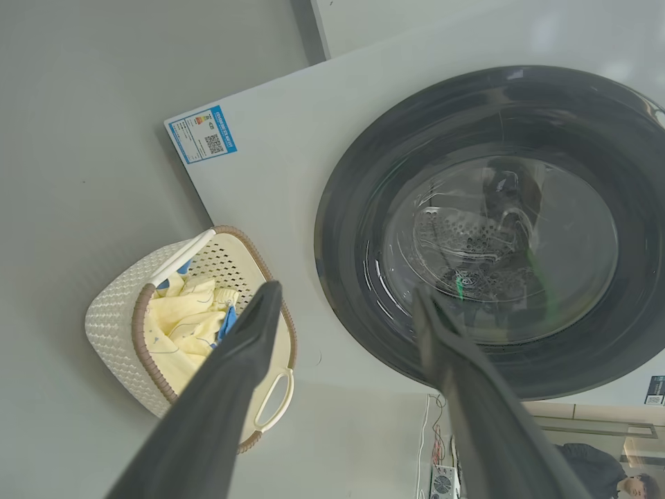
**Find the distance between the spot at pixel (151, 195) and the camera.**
Roughly 52.2 cm from the viewpoint.

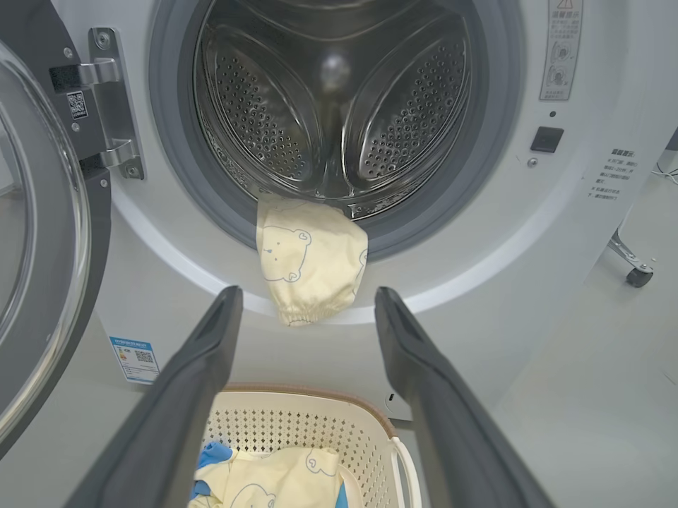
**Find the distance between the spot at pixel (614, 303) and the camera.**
Roughly 92.2 cm from the viewpoint.

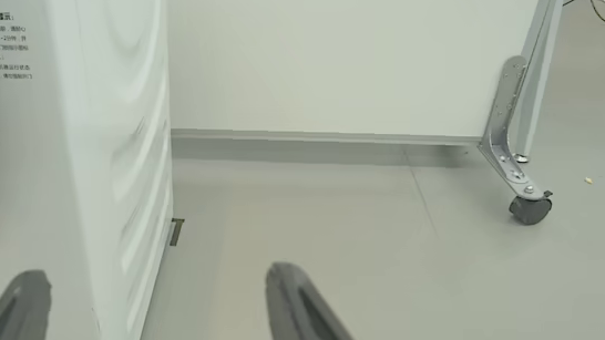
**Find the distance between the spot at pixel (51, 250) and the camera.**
Roughly 43.7 cm from the viewpoint.

